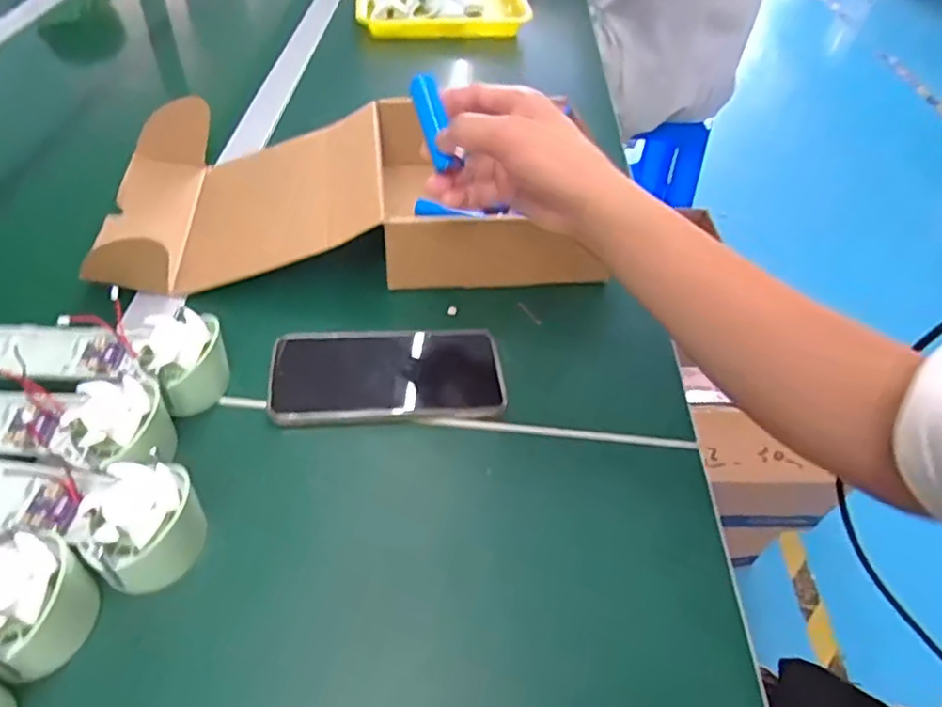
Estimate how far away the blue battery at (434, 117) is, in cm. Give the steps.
Endpoints: (419, 73), (449, 170)
Physical span ≈ 6.8 cm
Apparent span = √((449 − 419)² + (170 − 73)²) = 102 px
Focal length ≈ 620 px
Depth = focal length × physical span ÷ apparent span = 620 × 6.8 ÷ 102 = 41.3 cm
